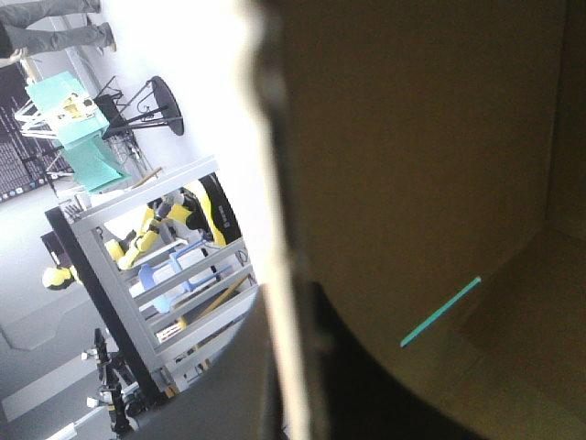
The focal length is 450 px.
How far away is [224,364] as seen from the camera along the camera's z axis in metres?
0.079

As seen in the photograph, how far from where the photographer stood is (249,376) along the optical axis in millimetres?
75

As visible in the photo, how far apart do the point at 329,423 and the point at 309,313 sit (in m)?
0.037

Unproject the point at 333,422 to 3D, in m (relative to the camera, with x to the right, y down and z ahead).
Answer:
(0.006, 0.030, 0.061)

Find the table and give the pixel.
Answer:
[439, 313]

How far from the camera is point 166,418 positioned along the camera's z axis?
0.063m

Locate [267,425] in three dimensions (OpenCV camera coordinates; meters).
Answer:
(-0.003, 0.031, 0.062)

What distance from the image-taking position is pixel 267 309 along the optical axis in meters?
0.099

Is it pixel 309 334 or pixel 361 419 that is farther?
pixel 309 334

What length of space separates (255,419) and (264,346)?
23 mm

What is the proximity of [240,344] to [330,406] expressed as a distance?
0.081 feet

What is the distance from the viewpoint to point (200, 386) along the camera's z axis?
0.239 feet

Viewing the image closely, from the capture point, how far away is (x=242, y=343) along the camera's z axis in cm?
8.6

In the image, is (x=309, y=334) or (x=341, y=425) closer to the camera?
(x=341, y=425)

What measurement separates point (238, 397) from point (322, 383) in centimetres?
1.4

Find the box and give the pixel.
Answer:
(412, 137)

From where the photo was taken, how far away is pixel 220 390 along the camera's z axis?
0.232ft

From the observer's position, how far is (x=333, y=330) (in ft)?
0.297
